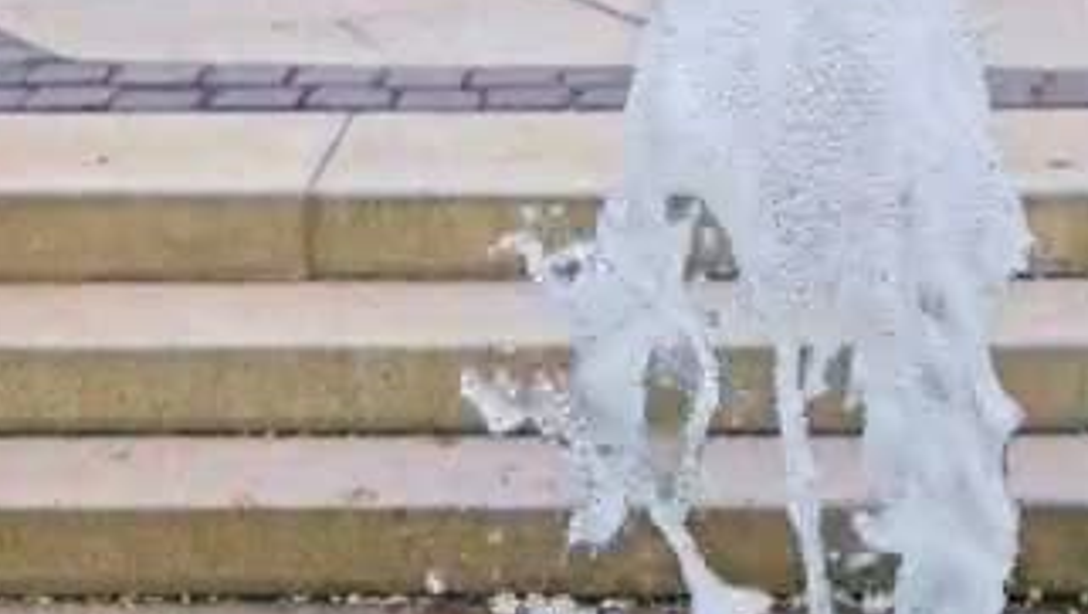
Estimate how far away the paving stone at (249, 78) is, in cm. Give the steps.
Opposite edges: (200, 77), (288, 76)
Physical size ≈ 17.5 cm
Size in the image = √((288 - 200)² + (77 - 76)²) = 88 px
Focal length ≈ 3500 px
Depth = focal length · physical size / size in the image = 3500 · 17.5 / 88 = 696.0 cm
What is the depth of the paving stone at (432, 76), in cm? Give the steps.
Opposite edges: (389, 78), (463, 78)
Physical size ≈ 14.7 cm
Size in the image = 463 - 389 = 74 px
Depth = focal length · physical size / size in the image = 3500 · 14.7 / 74 = 695.3 cm
